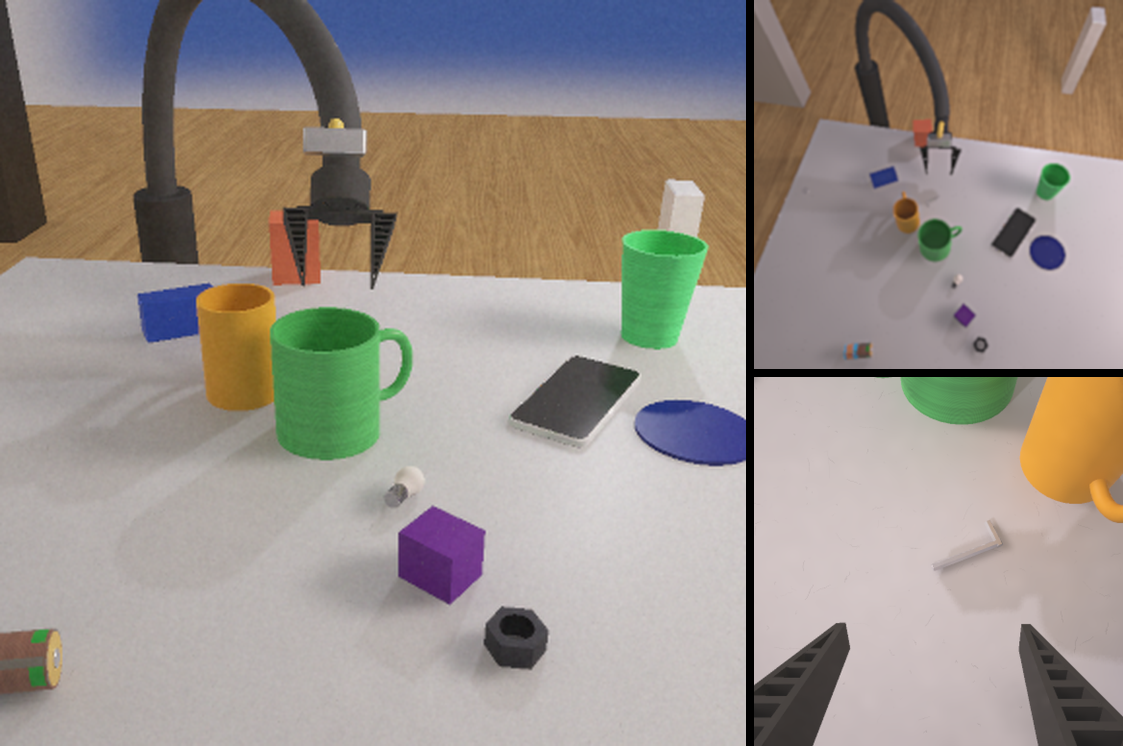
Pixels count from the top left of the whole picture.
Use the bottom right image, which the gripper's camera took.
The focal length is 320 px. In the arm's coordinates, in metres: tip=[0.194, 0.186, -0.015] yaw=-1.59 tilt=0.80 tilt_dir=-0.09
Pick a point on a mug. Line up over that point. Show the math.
Mug: pixel (1105, 440)
Going straight down, the gripper lands at: (933, 648)
Gap right in the image ≈ 0.083 m
Gap up in the image ≈ 0.097 m
Image right, in the arm's axes = (cos(yaw), sin(yaw)) = (cos(-1.59), sin(-1.59)) = (-0.019, -1.000)
Image up, in the arm's axes = (-sin(yaw), cos(yaw)) = (1.000, -0.019)
Move = gap right · image right + gap up · image up = 0.083 · (-0.019, -1.000) + 0.097 · (1.000, -0.019) = (0.095, -0.085) m
New position = tip + move = (0.194, 0.186) + (0.095, -0.085) = (0.289, 0.101) m
Length of the move = √(0.095² + (-0.085)²) = 0.127 m
Lined up before moving (within 0.02 m)? 0.127 ≥ 0.02, so no
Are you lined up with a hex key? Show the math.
Hex key: pixel (972, 551)
Going straight down, the gripper lands at: (933, 648)
Gap right in the image ≈ 0.022 m
Gap up in the image ≈ 0.057 m
Image right, in the arm's axes = (cos(yaw), sin(yaw)) = (cos(-1.59), sin(-1.59)) = (-0.019, -1.000)
Image up, in the arm's axes = (-sin(yaw), cos(yaw)) = (1.000, -0.019)
Move = gap right · image right + gap up · image up = 0.022 · (-0.019, -1.000) + 0.057 · (1.000, -0.019) = (0.057, -0.023) m
New position = tip + move = (0.194, 0.186) + (0.057, -0.023) = (0.251, 0.163) m
Length of the move = √(0.057² + (-0.023)²) = 0.061 m
Lined up (within 0.02 m)? 0.061 ≥ 0.02, so no
